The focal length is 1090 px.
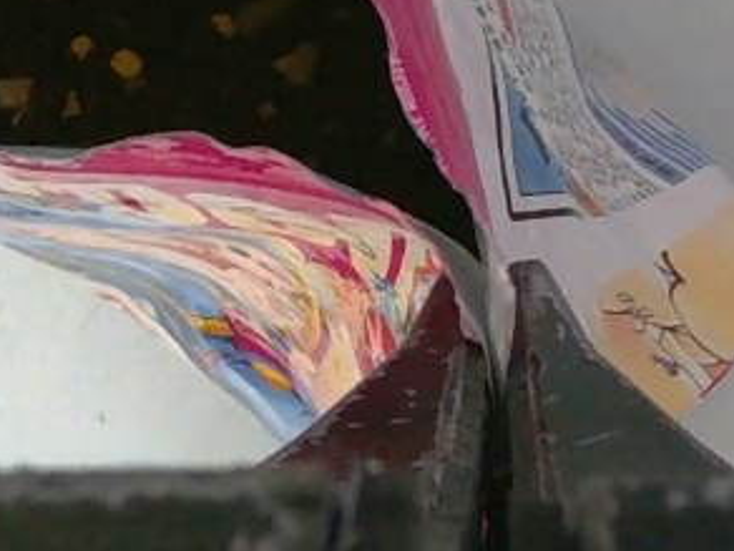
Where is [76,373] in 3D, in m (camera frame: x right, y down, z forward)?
(-0.119, 0.039, 0.476)

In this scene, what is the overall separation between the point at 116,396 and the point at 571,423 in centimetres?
40.2

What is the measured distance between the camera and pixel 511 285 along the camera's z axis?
0.129 metres

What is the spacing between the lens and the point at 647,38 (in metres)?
0.421

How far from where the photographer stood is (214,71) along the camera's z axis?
41.9cm

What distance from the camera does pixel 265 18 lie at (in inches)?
16.43

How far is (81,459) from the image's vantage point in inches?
18.65

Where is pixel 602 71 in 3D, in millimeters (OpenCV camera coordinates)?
(95, -82, 423)

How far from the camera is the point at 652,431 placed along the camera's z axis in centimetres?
8.7

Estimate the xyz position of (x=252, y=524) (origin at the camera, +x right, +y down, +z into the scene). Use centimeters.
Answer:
(-0.3, 0.8, 3.5)

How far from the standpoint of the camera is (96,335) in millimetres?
474

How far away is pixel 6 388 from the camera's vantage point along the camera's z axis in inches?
19.03

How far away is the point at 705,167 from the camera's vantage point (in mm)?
410
